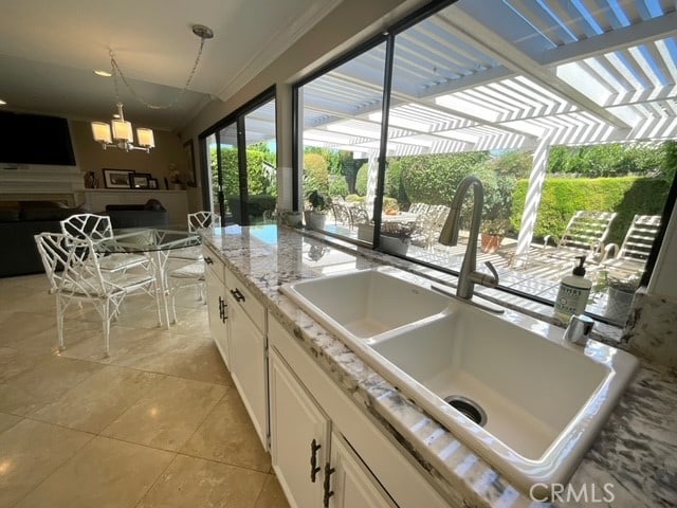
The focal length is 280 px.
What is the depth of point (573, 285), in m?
0.811
